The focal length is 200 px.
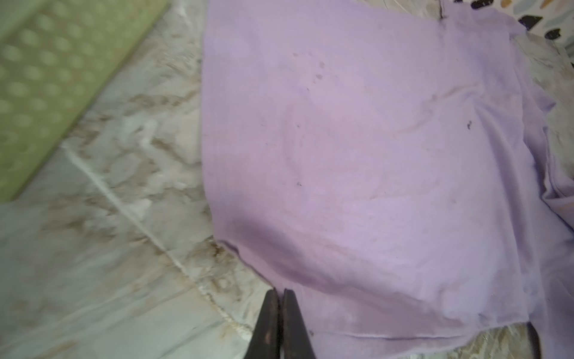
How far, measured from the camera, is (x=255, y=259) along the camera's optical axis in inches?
7.80

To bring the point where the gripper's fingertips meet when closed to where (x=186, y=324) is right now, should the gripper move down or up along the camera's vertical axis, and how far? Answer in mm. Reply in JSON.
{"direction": "down", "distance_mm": 58}

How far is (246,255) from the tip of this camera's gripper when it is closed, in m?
0.109

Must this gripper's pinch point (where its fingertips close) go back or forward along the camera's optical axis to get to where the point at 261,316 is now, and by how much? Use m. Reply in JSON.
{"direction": "back", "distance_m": 0.018}

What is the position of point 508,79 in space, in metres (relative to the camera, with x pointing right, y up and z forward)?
(0.440, 0.198, 0.395)

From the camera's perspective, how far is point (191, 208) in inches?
7.72

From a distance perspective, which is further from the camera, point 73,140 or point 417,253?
point 417,253

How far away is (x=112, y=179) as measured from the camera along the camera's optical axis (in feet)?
0.609

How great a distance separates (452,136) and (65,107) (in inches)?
18.65

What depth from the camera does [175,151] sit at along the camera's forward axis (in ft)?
0.675

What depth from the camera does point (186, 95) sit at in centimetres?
22.3

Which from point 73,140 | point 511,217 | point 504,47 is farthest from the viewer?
point 504,47

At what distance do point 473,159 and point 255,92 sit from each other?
0.342 metres

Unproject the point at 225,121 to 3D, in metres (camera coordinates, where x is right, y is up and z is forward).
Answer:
(-0.065, 0.070, 0.227)

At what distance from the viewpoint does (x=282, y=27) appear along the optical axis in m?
0.283

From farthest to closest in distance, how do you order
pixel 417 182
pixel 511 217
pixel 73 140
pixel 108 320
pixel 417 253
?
pixel 511 217 > pixel 417 182 > pixel 417 253 > pixel 73 140 > pixel 108 320

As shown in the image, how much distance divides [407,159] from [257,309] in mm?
259

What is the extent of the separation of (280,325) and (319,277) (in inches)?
5.82

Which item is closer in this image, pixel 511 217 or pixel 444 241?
pixel 444 241

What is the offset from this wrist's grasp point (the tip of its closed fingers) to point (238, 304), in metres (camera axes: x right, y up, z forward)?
(-0.041, -0.049, 0.091)

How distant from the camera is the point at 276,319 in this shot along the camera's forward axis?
7.4 cm

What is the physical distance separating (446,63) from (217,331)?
19.98 inches

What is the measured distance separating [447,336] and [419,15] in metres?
0.484

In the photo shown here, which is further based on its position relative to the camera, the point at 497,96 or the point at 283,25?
the point at 497,96

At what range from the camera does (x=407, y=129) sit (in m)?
0.294

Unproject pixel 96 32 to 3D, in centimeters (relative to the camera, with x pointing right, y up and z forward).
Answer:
(-16.1, 12.6, 17.4)

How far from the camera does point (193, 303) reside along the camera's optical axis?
0.581 feet
